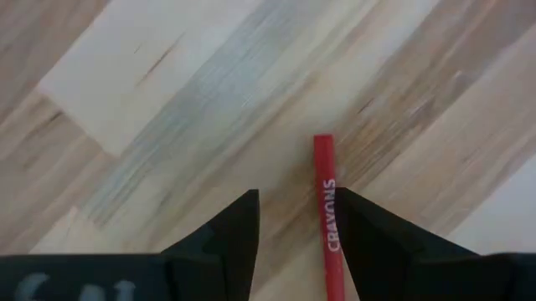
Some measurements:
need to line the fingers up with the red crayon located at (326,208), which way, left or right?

The answer is right.

